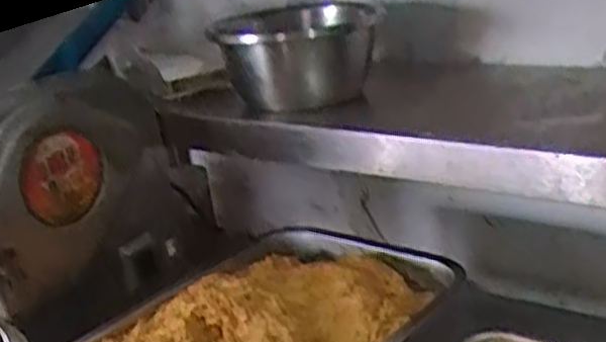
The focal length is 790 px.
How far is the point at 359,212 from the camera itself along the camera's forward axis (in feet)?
4.25

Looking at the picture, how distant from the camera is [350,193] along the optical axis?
127.5cm

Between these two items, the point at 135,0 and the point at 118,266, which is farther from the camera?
the point at 135,0

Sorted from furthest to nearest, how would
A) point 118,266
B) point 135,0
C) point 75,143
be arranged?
1. point 135,0
2. point 118,266
3. point 75,143

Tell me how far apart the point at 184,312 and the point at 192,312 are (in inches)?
0.51

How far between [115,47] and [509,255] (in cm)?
61.8

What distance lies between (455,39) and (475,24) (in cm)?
3.4

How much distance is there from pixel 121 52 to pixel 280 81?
11.69 inches

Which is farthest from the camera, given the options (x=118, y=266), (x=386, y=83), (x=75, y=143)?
(x=386, y=83)

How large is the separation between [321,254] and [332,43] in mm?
242

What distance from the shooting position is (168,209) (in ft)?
3.73

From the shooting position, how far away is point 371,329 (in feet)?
2.43

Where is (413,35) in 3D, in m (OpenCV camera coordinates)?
(0.143, -0.174, 1.030)

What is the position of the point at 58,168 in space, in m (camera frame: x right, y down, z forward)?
(-0.270, -0.003, 0.869)

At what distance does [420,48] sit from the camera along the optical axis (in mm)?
1036

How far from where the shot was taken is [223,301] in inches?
29.13

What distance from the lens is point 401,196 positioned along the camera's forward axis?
1198 millimetres

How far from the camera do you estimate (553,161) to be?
65.8 centimetres

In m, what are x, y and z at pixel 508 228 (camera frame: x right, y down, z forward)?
(0.279, 0.078, 1.077)

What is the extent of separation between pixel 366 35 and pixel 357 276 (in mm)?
273

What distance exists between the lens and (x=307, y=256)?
0.92 meters

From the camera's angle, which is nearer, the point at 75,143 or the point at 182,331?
the point at 182,331
